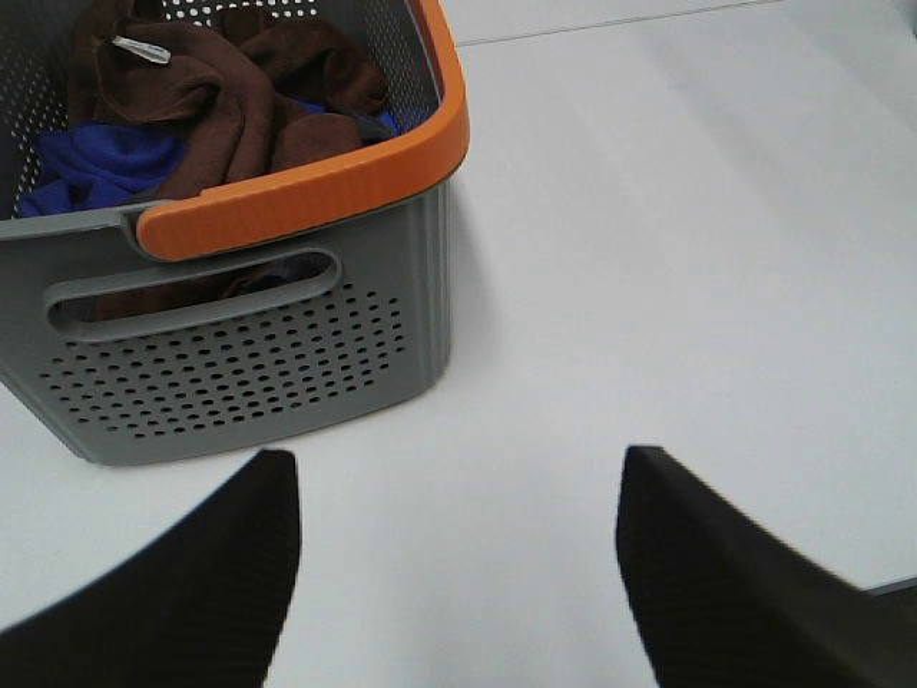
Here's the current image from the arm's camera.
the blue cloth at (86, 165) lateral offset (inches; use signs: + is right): -9.0
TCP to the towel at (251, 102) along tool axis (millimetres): 366
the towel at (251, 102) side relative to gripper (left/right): left
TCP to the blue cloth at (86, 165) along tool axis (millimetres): 355
